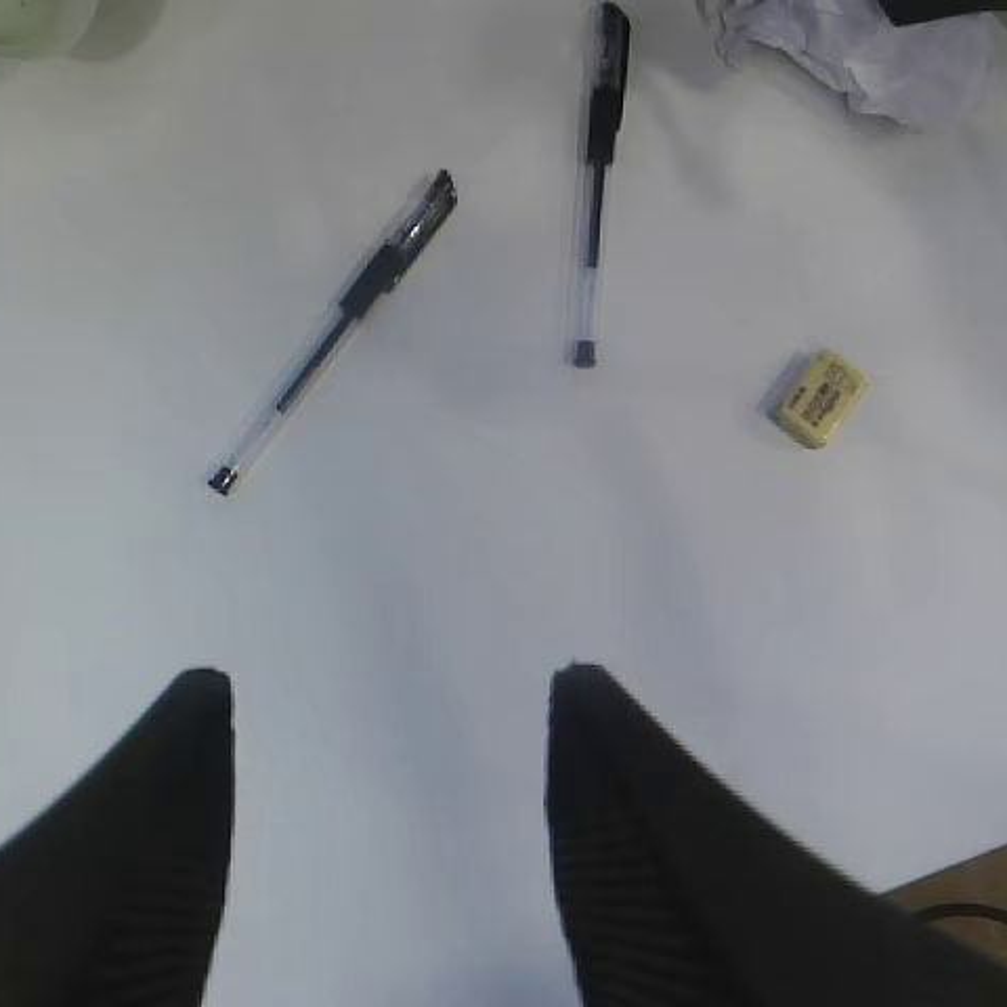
What does the eraser located at (819, 397) measure across? I need it in metres.
Answer:
~0.023 m
So how long's the eraser located at (819, 397)? I need it in metres.
Answer:
~0.036 m
